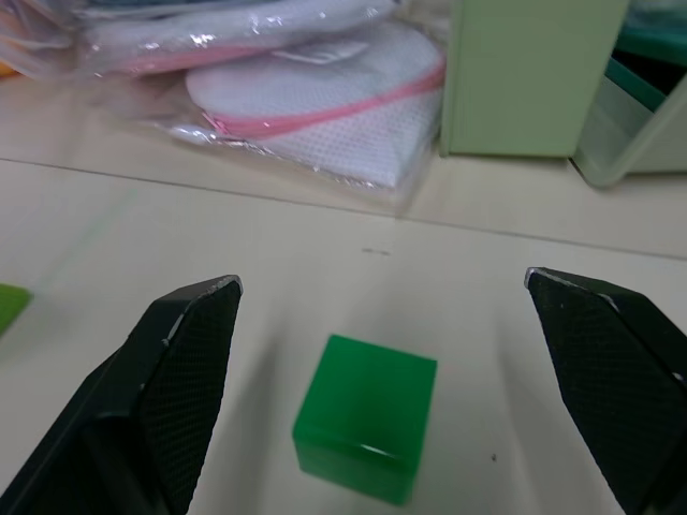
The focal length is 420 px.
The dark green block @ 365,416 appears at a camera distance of 10 cm.
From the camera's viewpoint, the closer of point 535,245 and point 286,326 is point 286,326.
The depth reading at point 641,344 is 6 cm.
